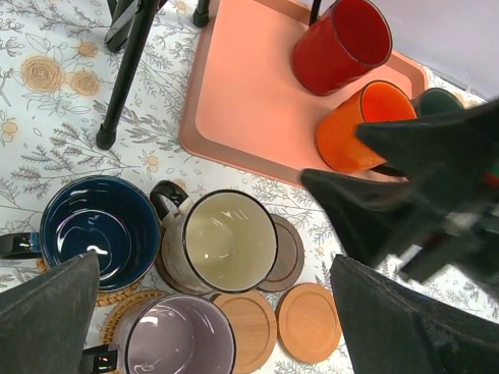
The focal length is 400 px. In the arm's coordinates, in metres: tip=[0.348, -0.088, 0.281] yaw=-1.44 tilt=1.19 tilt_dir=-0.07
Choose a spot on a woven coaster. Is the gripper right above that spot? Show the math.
Woven coaster: at (117, 315)
Going straight down, the gripper lands at: (119, 293)
Offset right in the picture ≈ 0.018 m
Offset up in the picture ≈ -0.015 m
Picture right, in the arm's axes = (cos(yaw), sin(yaw)) = (cos(-1.44), sin(-1.44)) = (0.130, -0.991)
Picture up, in the arm's axes = (-sin(yaw), cos(yaw)) = (0.991, 0.130)
Move = offset right · picture right + offset up · picture up = 0.018 · (0.130, -0.991) + (-0.015) · (0.991, 0.130) = (-0.013, -0.020) m
Target = tip + move = (0.348, -0.088) + (-0.013, -0.020) = (0.335, -0.108) m
Length of the move = √((-0.013)² + (-0.020)²) = 0.024 m
Lined up (within 0.02 m)? 0.024 ≥ 0.02, so no
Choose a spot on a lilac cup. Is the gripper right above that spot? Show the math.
Lilac cup: at (179, 352)
Going straight down, the gripper lands at: (119, 293)
Offset right in the picture ≈ 0.073 m
Offset up in the picture ≈ -0.047 m
Picture right, in the arm's axes = (cos(yaw), sin(yaw)) = (cos(-1.44), sin(-1.44)) = (0.130, -0.991)
Picture up, in the arm's axes = (-sin(yaw), cos(yaw)) = (0.991, 0.130)
Move = offset right · picture right + offset up · picture up = 0.073 · (0.130, -0.991) + (-0.047) · (0.991, 0.130) = (-0.037, -0.078) m
Target = tip + move = (0.348, -0.088) + (-0.037, -0.078) = (0.311, -0.166) m
Length of the move = √((-0.037)² + (-0.078)²) = 0.086 m
Lined up (within 0.02 m)? 0.086 ≥ 0.02, so no
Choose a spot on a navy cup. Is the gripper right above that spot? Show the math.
Navy cup: at (100, 231)
Going straight down, the gripper lands at: (119, 293)
Offset right in the picture ≈ -0.006 m
Offset up in the picture ≈ 0.060 m
Picture right, in the arm's axes = (cos(yaw), sin(yaw)) = (cos(-1.44), sin(-1.44)) = (0.130, -0.991)
Picture up, in the arm's axes = (-sin(yaw), cos(yaw)) = (0.991, 0.130)
Move = offset right · picture right + offset up · picture up = -0.006 · (0.130, -0.991) + 0.060 · (0.991, 0.130) = (0.059, 0.014) m
Target = tip + move = (0.348, -0.088) + (0.059, 0.014) = (0.407, -0.074) m
Length of the move = √(0.059² + 0.014²) = 0.061 m
Lined up (within 0.02 m)? 0.061 ≥ 0.02, so no
